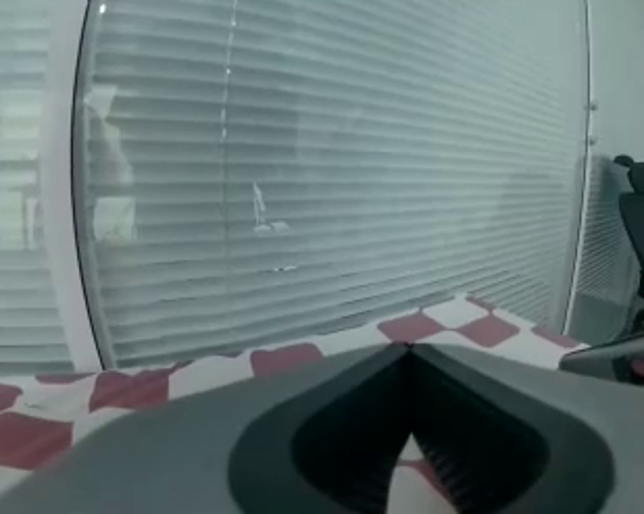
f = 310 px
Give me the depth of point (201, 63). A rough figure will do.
30 centimetres.
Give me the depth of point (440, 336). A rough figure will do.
40 centimetres.
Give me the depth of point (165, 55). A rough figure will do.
29 centimetres.
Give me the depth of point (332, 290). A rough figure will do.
45 centimetres.
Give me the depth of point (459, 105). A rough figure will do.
43 centimetres.
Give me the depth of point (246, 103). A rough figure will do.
33 centimetres.
